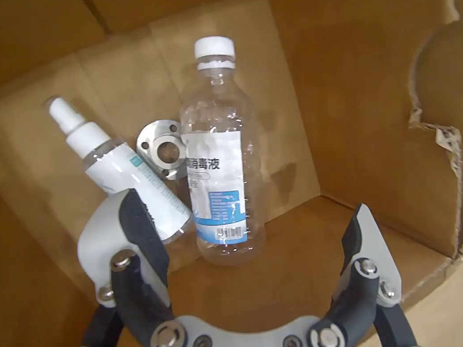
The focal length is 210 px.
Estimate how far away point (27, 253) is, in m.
0.18
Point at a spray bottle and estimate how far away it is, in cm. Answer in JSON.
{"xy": [120, 167], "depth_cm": 16.9}
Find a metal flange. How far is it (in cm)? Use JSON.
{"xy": [163, 148], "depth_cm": 20.0}
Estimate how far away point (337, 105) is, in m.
0.18
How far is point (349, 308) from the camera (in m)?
0.07
